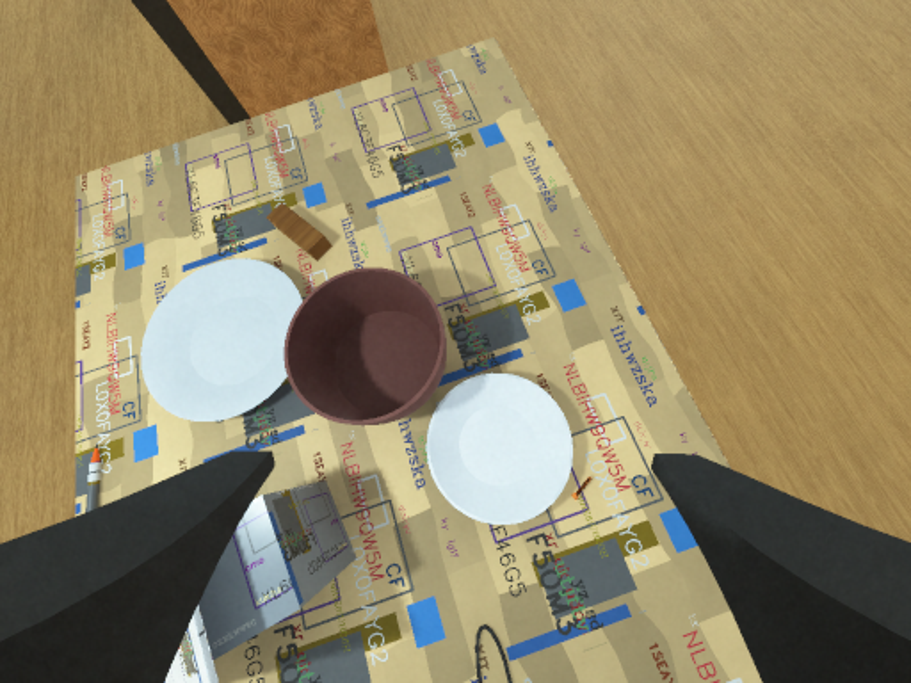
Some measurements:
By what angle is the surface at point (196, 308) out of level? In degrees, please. approximately 23°
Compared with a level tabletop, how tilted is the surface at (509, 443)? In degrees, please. approximately 0°
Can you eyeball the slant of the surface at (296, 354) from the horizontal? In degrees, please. approximately 87°
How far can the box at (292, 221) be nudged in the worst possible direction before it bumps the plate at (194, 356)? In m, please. approximately 0.038 metres
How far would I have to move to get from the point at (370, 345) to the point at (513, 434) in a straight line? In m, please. approximately 0.182 metres
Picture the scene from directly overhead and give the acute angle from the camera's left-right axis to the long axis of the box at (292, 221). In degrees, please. approximately 40°
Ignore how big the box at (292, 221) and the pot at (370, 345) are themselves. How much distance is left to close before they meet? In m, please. approximately 0.096 metres
